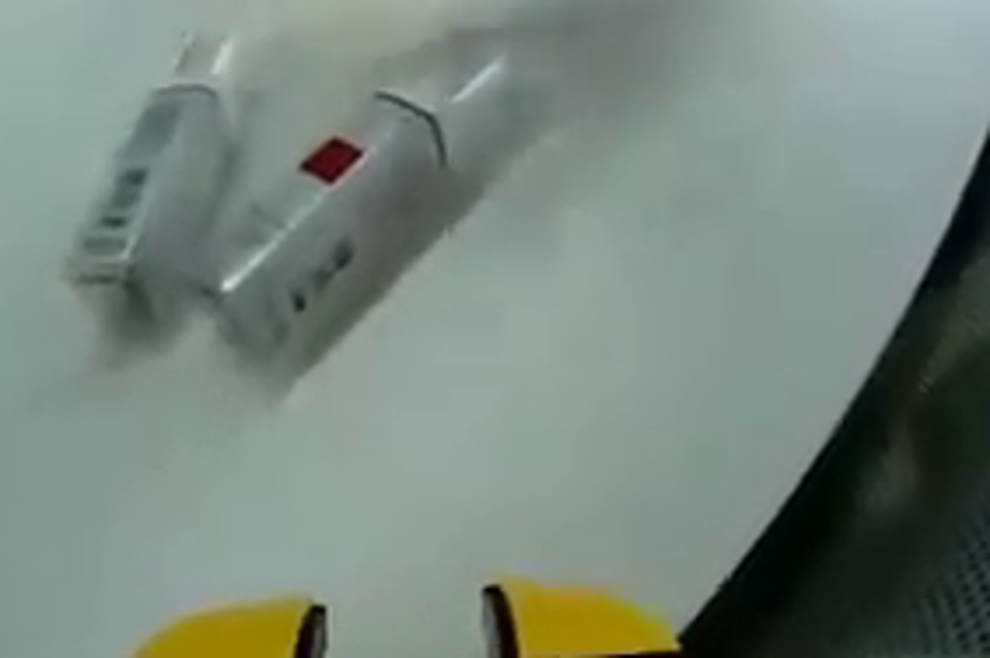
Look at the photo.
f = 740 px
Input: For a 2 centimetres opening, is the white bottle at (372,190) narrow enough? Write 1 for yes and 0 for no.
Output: 0
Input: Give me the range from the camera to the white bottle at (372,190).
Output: 20.5 centimetres
